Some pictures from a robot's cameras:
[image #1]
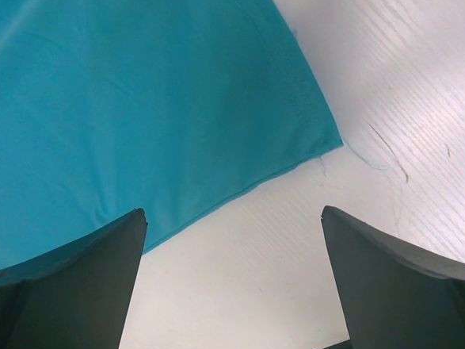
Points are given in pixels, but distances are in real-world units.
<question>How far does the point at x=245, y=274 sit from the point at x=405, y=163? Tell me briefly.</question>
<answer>Roughly 16.6cm in a straight line.</answer>
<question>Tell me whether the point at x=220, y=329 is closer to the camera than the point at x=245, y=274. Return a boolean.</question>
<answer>False</answer>
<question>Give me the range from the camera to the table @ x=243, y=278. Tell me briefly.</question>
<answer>28.7cm.</answer>
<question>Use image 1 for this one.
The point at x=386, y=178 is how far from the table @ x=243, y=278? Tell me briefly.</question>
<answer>15.6cm or so.</answer>
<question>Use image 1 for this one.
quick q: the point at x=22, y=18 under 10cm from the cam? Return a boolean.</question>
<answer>False</answer>
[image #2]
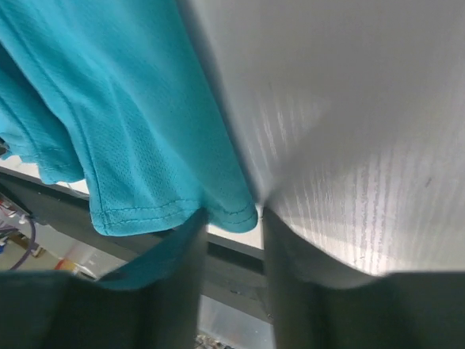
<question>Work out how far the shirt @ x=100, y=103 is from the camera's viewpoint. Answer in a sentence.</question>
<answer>I'd estimate 11.9cm.</answer>
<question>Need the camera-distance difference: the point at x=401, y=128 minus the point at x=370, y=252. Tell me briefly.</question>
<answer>Just about -5.6cm.</answer>
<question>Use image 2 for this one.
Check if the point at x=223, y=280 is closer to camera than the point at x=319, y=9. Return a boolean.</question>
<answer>False</answer>
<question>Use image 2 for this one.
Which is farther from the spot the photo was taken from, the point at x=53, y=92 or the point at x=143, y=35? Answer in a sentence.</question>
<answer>That's the point at x=53, y=92.</answer>
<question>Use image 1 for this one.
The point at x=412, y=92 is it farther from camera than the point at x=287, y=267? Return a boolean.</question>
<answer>False</answer>
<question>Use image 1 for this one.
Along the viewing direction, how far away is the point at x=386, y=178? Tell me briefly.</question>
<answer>About 20.5cm.</answer>
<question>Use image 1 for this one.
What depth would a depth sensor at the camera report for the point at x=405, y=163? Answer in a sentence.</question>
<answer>The point at x=405, y=163 sits about 19.8cm away.</answer>
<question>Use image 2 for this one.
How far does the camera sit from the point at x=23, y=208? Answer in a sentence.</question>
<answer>That's 44.8cm.</answer>
